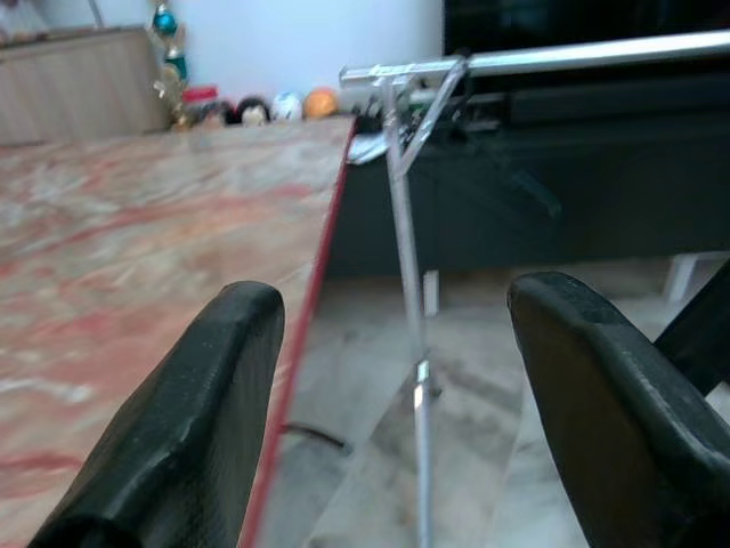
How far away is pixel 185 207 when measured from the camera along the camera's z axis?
0.515 m

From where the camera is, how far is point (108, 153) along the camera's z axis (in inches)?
30.71

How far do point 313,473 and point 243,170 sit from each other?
2.383 feet

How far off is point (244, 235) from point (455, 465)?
80.7 centimetres

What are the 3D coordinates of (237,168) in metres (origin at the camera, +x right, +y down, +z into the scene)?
(-0.175, -0.138, 0.613)

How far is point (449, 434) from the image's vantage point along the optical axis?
3.568 ft

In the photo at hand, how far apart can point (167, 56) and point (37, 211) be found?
3.120 feet

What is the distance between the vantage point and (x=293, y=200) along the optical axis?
490mm

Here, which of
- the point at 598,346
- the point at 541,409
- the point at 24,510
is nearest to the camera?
the point at 598,346

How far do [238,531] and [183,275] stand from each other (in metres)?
0.338

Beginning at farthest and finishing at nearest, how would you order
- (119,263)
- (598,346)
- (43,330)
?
(119,263) > (43,330) > (598,346)

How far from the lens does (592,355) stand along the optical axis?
0.230 feet

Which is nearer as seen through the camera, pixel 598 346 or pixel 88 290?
pixel 598 346

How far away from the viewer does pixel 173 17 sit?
4.216 ft

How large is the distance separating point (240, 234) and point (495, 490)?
812 millimetres

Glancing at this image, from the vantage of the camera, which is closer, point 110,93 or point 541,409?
point 541,409

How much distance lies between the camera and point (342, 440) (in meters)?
1.104

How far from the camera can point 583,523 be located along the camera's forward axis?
0.076m

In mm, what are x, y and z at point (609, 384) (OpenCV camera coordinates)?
(34, 16, 65)

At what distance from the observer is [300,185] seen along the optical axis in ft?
1.728

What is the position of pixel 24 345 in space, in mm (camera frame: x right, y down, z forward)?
(-244, 52, 324)

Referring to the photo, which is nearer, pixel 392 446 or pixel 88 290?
pixel 88 290

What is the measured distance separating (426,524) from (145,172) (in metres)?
0.739
